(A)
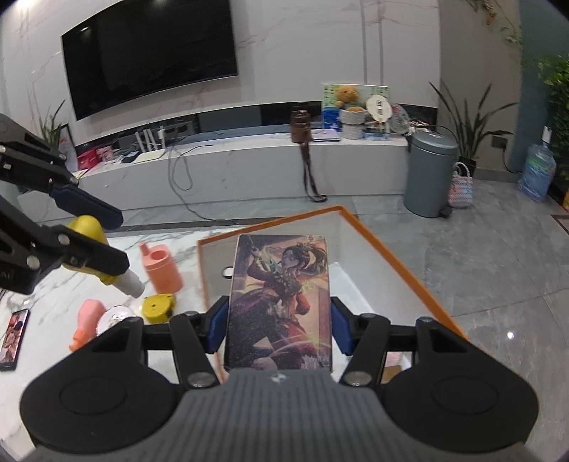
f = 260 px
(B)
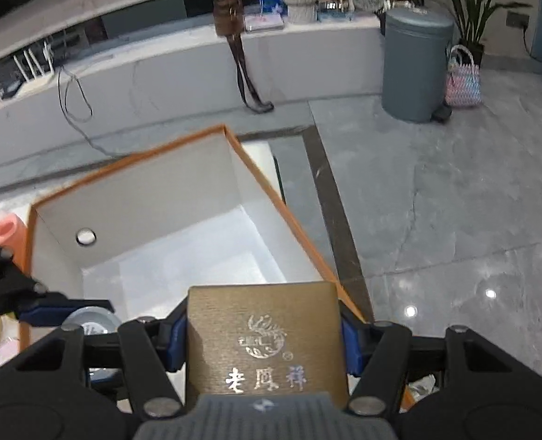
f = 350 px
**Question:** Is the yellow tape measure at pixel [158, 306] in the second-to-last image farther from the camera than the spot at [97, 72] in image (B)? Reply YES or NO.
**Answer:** NO.

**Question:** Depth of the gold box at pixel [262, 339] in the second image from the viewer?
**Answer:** Around 10.3 centimetres.

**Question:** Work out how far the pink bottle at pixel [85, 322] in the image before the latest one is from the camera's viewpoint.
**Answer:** Around 32.7 centimetres.

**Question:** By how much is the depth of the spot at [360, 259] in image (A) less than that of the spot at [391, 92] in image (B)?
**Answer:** 81.1 centimetres.

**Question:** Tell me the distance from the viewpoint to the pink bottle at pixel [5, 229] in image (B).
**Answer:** Around 33.9 centimetres.

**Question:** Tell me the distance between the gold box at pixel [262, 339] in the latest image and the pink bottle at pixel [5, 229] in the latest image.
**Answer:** Around 40.0 centimetres.

